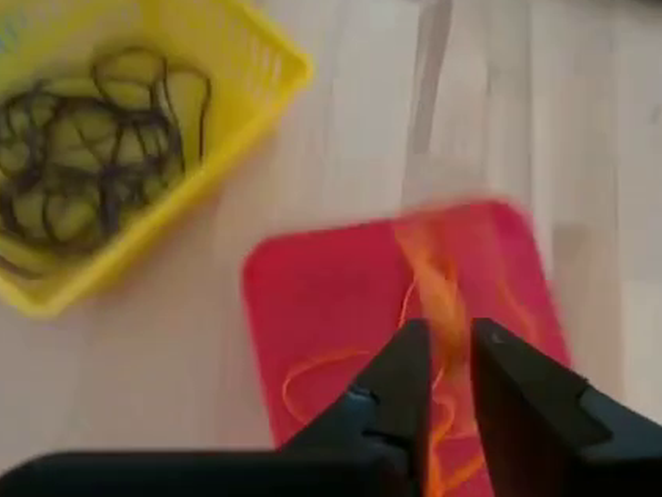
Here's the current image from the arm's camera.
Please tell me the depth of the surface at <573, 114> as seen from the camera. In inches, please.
13 inches

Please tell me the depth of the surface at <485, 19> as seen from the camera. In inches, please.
13 inches

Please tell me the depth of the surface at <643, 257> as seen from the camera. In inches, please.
12 inches

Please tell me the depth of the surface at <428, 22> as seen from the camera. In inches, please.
13 inches

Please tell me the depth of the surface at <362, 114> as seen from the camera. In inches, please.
12 inches

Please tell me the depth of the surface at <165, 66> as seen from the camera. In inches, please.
11 inches

